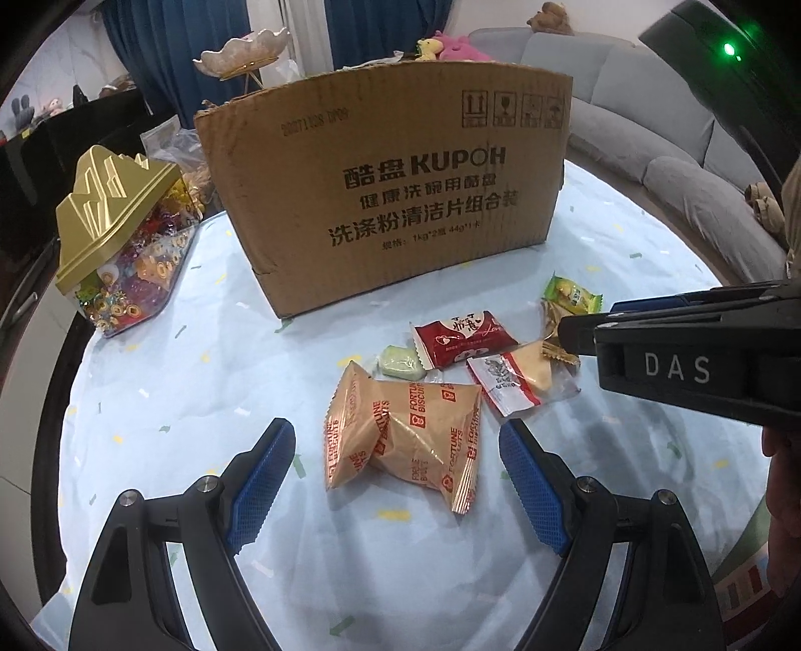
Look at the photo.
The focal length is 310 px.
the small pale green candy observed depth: 17.4 centimetres
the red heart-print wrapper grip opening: 2.4 centimetres
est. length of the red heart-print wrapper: 5.3 centimetres
